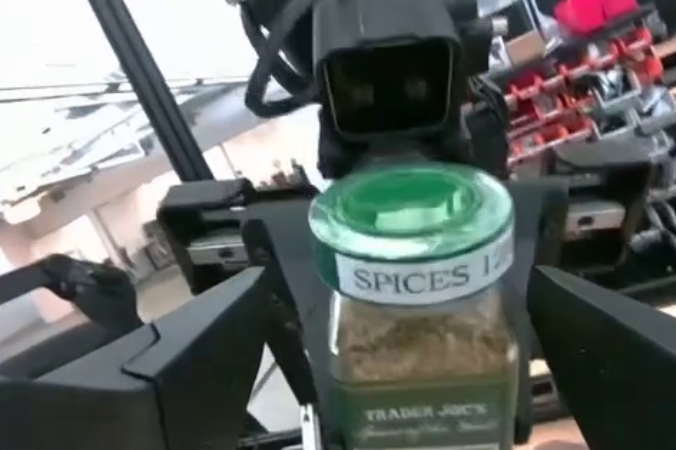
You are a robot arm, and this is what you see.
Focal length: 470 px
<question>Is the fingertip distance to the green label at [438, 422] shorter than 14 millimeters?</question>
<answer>No.</answer>
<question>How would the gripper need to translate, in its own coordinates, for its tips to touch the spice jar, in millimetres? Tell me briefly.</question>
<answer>Go 2 millimeters right, 18 millimeters up and 5 millimeters back.</answer>
